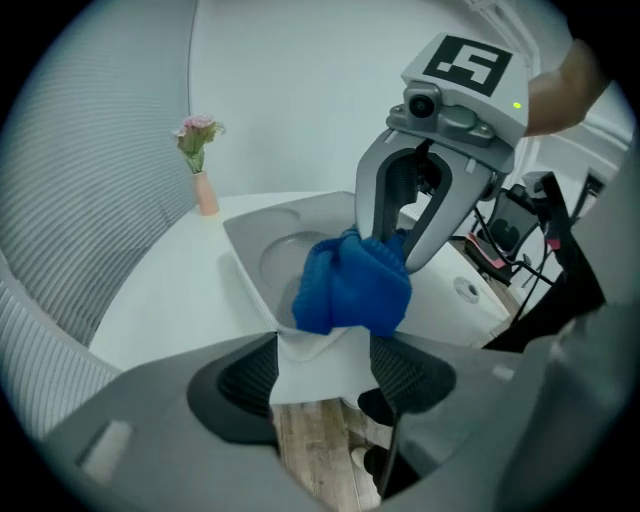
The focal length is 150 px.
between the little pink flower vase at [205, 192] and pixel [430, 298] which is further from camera The little pink flower vase at [205, 192]
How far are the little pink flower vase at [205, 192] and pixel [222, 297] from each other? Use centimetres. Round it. 35 centimeters
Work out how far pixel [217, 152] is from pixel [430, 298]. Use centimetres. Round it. 117 centimeters
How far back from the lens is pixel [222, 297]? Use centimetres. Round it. 18 centimeters
